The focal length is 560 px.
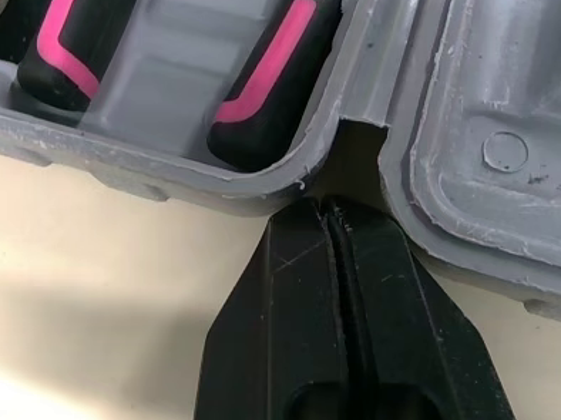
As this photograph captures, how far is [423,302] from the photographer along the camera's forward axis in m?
0.07

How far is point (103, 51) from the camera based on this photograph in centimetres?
10.7

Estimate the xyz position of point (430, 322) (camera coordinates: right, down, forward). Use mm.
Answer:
(17, 13, 65)

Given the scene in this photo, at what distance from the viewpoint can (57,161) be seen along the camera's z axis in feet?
0.33

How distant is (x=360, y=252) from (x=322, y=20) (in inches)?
1.72

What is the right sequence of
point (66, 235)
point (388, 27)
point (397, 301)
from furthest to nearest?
point (66, 235) → point (388, 27) → point (397, 301)

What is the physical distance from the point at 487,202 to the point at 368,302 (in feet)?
0.10

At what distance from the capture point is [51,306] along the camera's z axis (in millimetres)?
108

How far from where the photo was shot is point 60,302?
0.11m

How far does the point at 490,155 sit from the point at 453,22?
24 millimetres

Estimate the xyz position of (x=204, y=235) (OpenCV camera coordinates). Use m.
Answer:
(-0.014, 0.005, 0.106)

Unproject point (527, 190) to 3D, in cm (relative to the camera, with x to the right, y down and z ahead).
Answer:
(4.2, -0.3, 9.5)

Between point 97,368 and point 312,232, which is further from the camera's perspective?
point 97,368

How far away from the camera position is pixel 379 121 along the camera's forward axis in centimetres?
8.4

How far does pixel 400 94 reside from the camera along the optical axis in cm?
8.6

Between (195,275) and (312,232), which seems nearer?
(312,232)

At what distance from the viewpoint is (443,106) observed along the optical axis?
0.09 meters

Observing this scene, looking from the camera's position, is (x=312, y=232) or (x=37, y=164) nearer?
(x=312, y=232)

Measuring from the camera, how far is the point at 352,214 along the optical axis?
0.09 m

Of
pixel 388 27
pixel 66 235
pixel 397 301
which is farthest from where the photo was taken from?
pixel 66 235

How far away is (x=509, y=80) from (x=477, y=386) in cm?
6.3

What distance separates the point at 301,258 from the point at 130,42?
64 millimetres

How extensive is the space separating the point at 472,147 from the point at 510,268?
0.03 metres
